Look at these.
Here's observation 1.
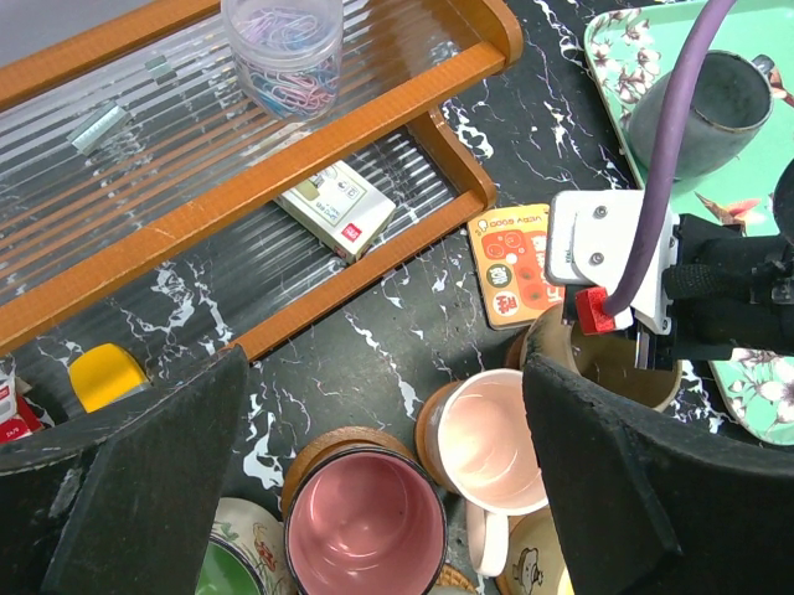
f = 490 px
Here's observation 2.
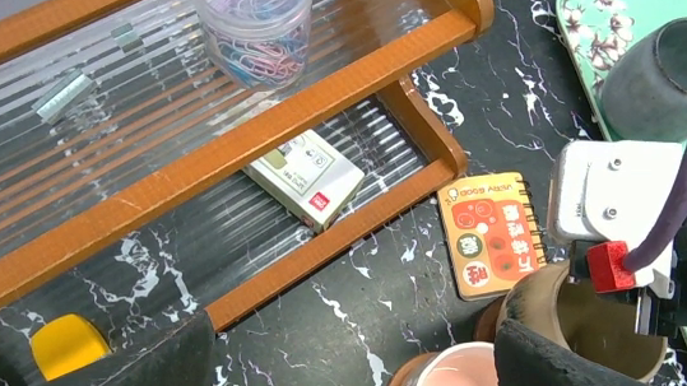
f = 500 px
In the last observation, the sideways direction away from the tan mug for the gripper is left.
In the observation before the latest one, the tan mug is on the right.
